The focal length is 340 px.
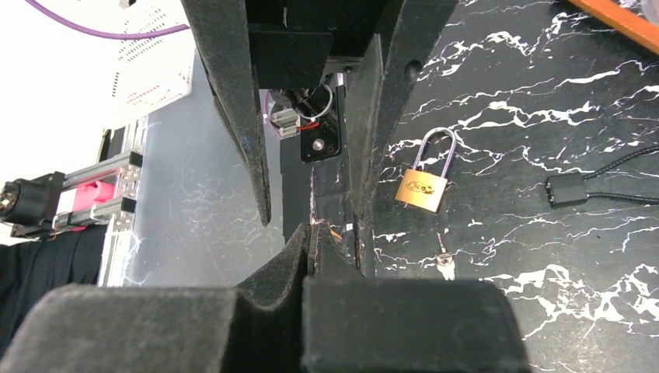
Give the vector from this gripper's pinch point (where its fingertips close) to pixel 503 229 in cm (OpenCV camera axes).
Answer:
(21.2, 2.9, 24.7)

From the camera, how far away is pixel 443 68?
49.1cm

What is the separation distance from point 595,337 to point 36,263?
1.115 meters

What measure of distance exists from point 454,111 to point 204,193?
1.514 ft

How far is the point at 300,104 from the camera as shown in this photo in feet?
1.651

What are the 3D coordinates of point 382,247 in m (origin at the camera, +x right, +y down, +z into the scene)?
(0.071, 0.078, 0.455)

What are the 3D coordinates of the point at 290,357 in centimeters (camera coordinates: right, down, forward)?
(-0.7, 3.0, 6.0)

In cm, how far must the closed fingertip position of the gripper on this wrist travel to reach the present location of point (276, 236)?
40.0

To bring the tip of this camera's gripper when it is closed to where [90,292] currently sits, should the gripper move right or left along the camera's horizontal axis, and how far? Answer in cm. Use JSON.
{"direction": "left", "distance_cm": 1.6}

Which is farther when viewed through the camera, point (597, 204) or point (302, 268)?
point (597, 204)

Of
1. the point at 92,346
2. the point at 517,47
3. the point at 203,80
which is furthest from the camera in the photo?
the point at 203,80

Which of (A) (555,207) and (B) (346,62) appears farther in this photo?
(A) (555,207)

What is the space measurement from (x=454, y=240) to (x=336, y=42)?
1.085 ft

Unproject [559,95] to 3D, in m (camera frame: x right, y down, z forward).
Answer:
(0.282, -0.115, 0.409)

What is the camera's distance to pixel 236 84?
127 millimetres

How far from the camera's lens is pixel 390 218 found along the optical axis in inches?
18.18

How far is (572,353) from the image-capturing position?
33.7 cm

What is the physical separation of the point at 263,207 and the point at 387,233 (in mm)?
320

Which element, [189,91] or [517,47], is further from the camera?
[189,91]

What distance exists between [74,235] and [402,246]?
847mm

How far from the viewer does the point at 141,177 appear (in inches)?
29.48

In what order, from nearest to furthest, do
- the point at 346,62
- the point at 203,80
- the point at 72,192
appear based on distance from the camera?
the point at 346,62, the point at 203,80, the point at 72,192

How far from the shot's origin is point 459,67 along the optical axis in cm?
48.0

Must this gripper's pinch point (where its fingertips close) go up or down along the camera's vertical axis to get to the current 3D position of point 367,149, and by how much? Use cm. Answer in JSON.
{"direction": "up", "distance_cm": 3.6}

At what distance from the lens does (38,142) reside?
39.69 inches

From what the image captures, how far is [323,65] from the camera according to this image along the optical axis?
0.542 ft
